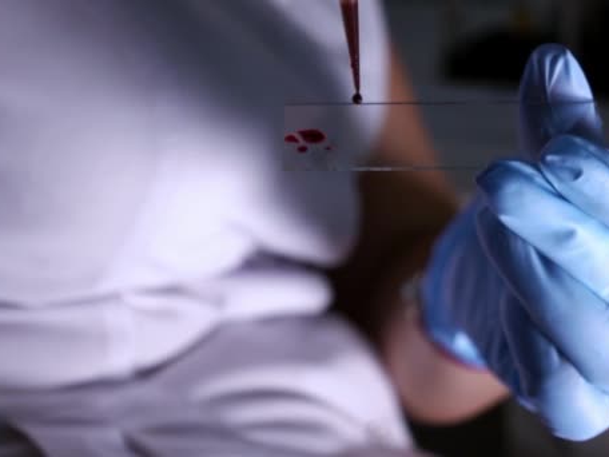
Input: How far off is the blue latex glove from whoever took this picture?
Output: 34.1 cm
